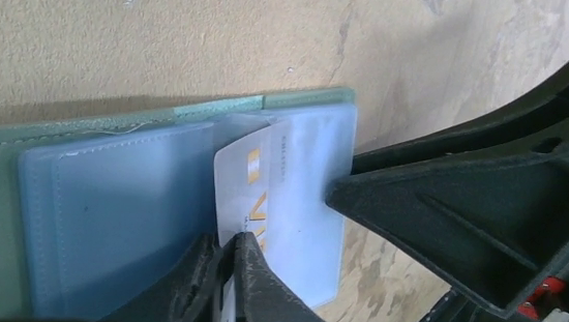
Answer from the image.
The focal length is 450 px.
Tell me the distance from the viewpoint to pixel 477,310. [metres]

0.389 m.

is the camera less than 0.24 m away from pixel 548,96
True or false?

True.

